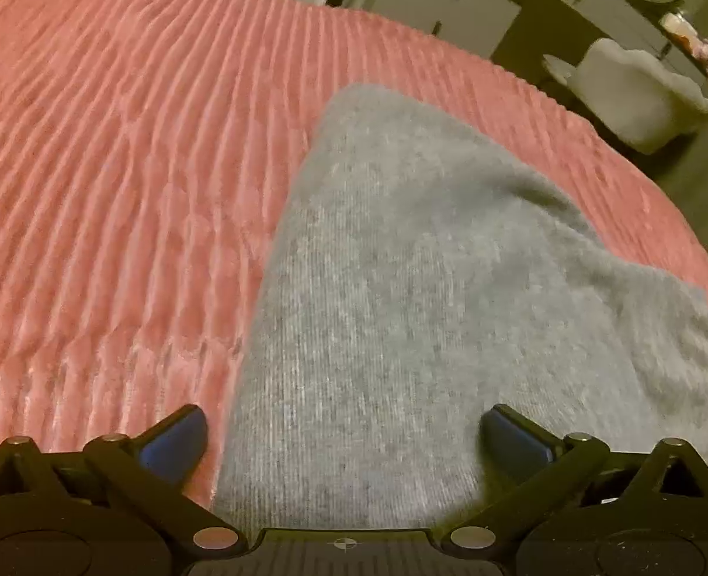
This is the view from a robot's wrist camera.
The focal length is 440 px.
[request] How do the point at [234, 69] and the point at [21, 484] compare, which is closer to the camera?
[reply] point at [21, 484]
[request] Range to the point at [32, 469] in cm?
[reply] 6.6
[request] What distance is the point at [534, 130] from the camera at in cm?
[reply] 38.5
[request] The point at [259, 124] vs the point at [6, 224]: how much deeper into the scene is the first in cm?
[reply] 8.8
[request] If you measured straight from the point at [259, 124] to the point at [32, 469] with a ruler, what would you get in cm?
[reply] 20.3
[request] How far does the camera sit from the point at [526, 140] in cm?
[reply] 36.6
[request] Can you estimate how far the point at [6, 224] is from the point at [21, 484] in cm?
[reply] 12.0
